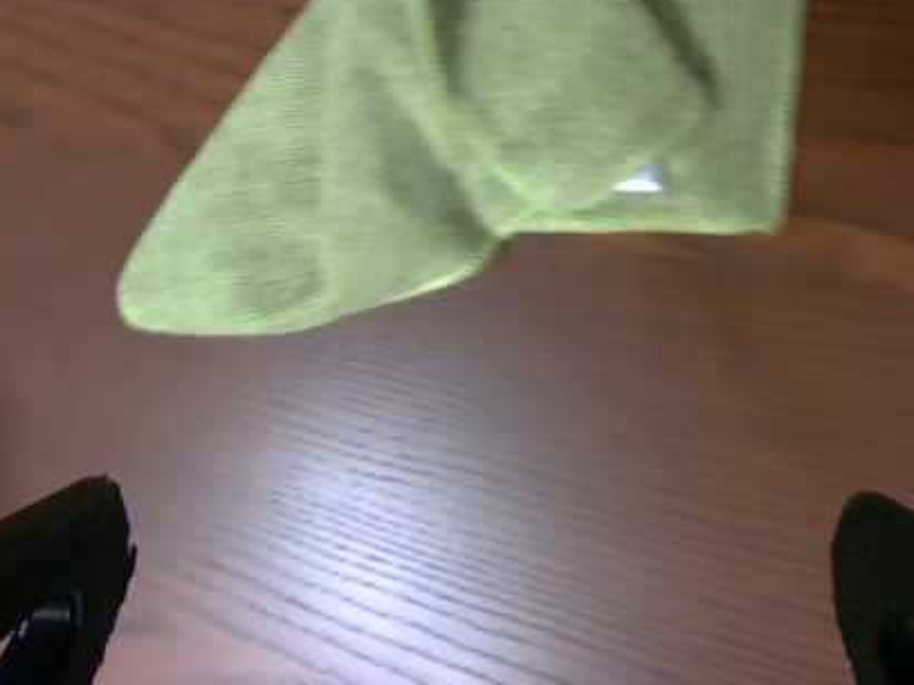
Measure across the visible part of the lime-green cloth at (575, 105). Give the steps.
True span: about 18.8 cm
Opposite edges: (232, 105), (793, 105)
Span in pixels = 793 - 232 = 561 px
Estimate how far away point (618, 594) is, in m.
0.244
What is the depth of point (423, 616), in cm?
26.0
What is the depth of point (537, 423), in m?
0.249
